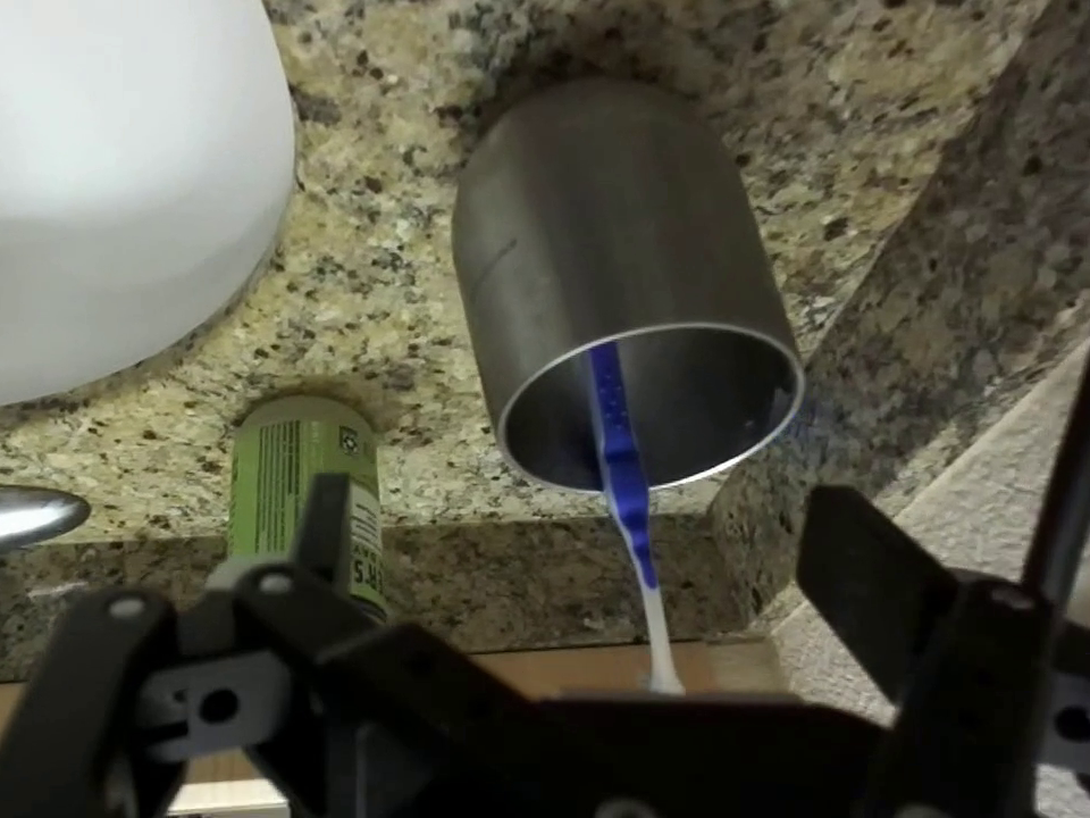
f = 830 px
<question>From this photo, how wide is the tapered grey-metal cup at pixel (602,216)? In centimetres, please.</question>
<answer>approximately 8.6 cm</answer>
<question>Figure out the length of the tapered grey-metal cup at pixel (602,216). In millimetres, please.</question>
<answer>approximately 130 mm</answer>
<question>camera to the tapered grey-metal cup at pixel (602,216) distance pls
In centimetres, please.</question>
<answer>approximately 22.7 cm</answer>
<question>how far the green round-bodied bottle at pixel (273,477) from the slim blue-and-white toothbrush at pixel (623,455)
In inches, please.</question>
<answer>approximately 6.8 in</answer>
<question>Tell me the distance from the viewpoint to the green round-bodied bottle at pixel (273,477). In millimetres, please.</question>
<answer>approximately 363 mm</answer>
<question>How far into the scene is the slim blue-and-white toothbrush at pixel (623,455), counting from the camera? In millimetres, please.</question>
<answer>approximately 247 mm</answer>
